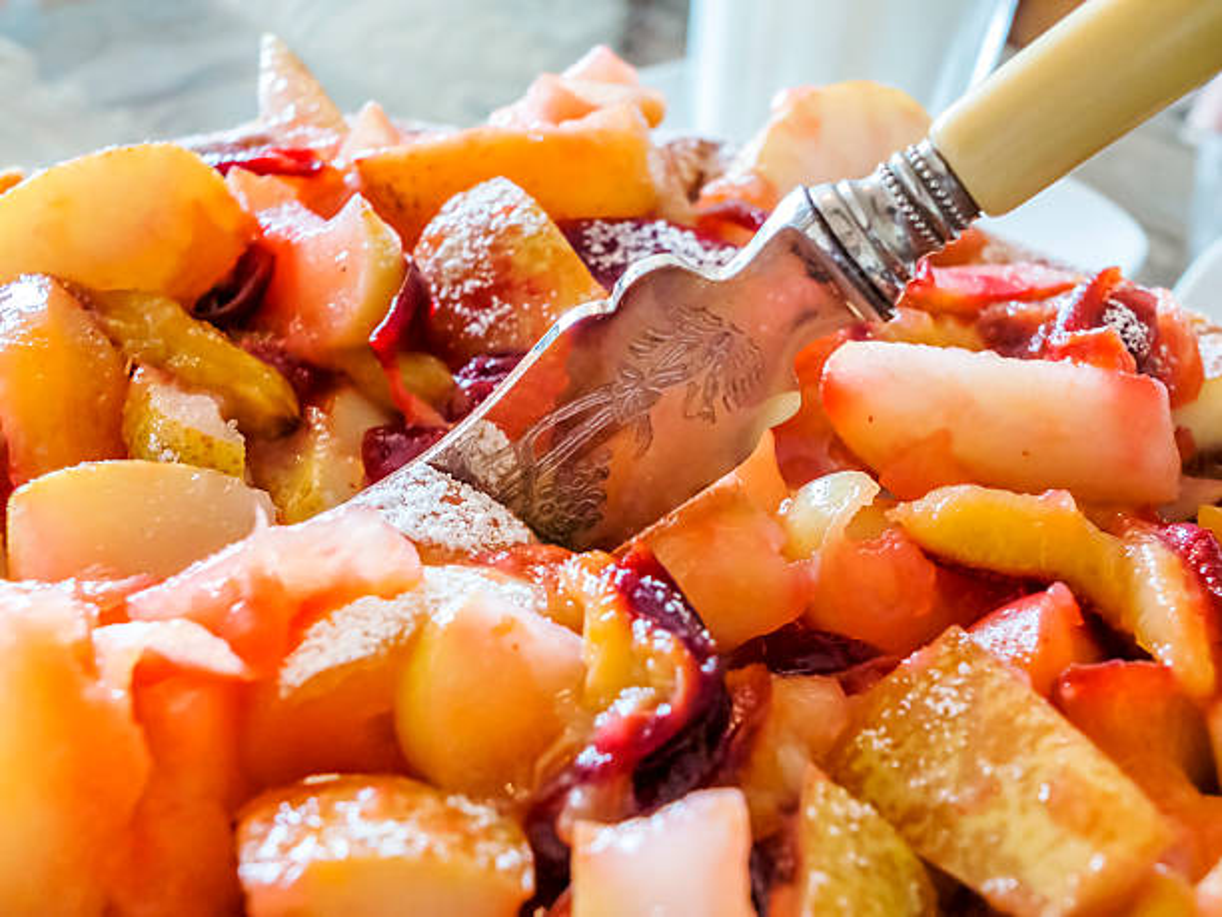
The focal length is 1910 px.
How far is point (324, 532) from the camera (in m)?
0.220
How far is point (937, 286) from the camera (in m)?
0.286
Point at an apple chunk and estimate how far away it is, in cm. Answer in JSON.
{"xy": [1005, 418], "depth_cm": 24.8}
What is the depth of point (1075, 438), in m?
0.248
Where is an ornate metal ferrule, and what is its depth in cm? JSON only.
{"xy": [895, 218], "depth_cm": 23.6}
